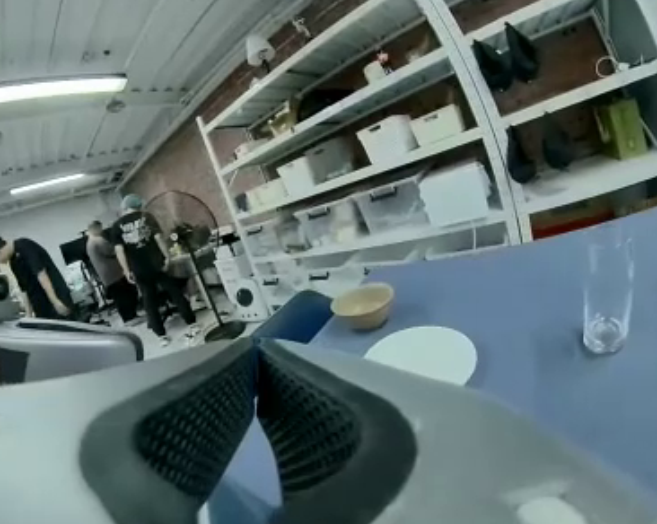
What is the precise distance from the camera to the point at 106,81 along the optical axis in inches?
52.08

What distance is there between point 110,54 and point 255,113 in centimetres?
148.9

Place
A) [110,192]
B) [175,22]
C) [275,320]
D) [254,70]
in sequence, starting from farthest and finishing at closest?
[110,192] → [254,70] → [175,22] → [275,320]

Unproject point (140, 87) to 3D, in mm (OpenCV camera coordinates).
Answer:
(-2054, -1958, 2143)

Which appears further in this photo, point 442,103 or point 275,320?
point 442,103

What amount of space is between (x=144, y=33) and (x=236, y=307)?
9.139 feet

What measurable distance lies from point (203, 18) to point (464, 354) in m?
2.84

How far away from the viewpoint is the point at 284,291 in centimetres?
224.1

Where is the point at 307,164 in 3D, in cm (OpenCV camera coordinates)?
(-11.7, -63.2, 169.1)

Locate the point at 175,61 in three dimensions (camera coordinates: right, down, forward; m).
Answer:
(-1.528, -2.095, 2.027)

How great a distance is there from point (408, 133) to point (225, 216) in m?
2.50

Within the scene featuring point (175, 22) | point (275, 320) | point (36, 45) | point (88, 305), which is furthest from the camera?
point (88, 305)

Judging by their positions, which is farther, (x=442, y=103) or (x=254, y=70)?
(x=254, y=70)

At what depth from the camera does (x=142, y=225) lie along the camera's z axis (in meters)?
2.22

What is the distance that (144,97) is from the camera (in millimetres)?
2272

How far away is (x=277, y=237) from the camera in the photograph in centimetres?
206.8

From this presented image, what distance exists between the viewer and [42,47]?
0.85 meters

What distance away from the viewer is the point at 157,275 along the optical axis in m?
2.41

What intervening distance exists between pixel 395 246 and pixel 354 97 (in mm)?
908

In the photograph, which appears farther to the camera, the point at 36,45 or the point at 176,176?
the point at 176,176

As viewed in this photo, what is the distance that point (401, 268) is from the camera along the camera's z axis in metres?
0.71

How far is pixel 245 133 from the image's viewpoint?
253.0 cm

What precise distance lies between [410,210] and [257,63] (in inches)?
57.93
